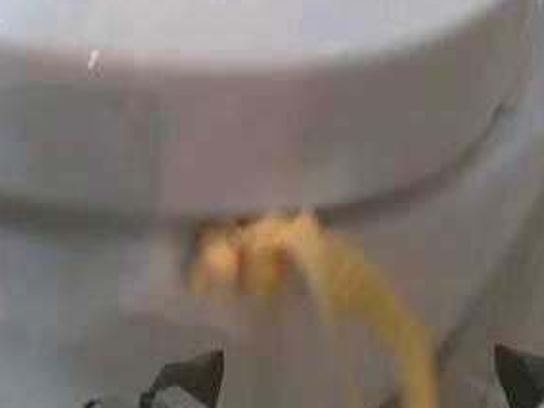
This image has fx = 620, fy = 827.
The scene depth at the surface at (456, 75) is 23.6cm.
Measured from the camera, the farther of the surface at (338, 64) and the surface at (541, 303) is the surface at (541, 303).
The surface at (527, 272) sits 72.4cm from the camera.
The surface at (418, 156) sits 23.5cm from the camera.
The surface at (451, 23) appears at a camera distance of 22.3cm.
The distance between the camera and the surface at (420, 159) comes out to 23.8cm.
